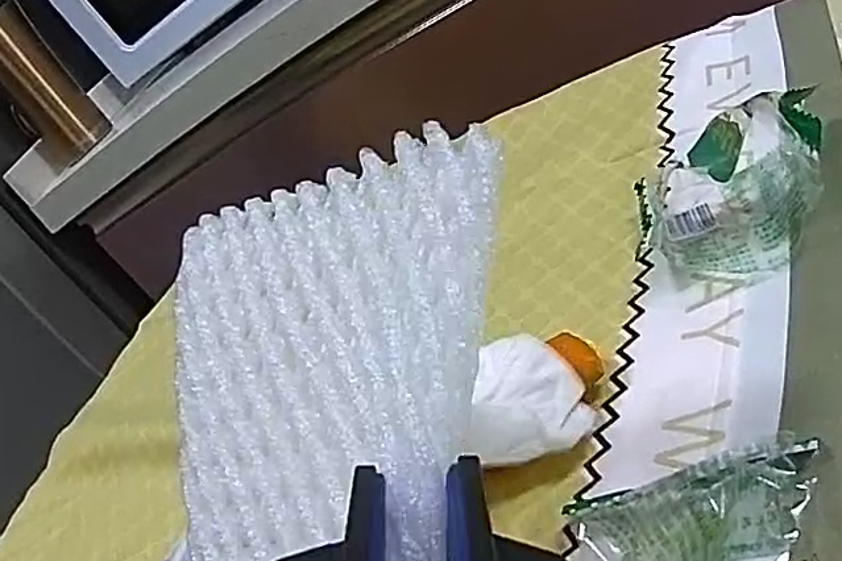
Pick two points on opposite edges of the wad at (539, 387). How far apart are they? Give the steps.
Real size ≈ 3.3 cm
Opposite edges: (530, 462), (546, 338)
Size in the image = sqrt((546 - 530)^2 + (462 - 338)^2) = 125 px
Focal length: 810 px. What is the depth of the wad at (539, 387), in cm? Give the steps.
Depth = focal length * real size / size in the image = 810 * 3.3 / 125 = 21.4 cm
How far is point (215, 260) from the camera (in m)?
0.169
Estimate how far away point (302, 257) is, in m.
0.154
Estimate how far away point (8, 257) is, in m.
0.773
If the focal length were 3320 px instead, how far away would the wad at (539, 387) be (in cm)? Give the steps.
Depth = focal length * real size / size in the image = 3320 * 3.3 / 125 = 87.6 cm
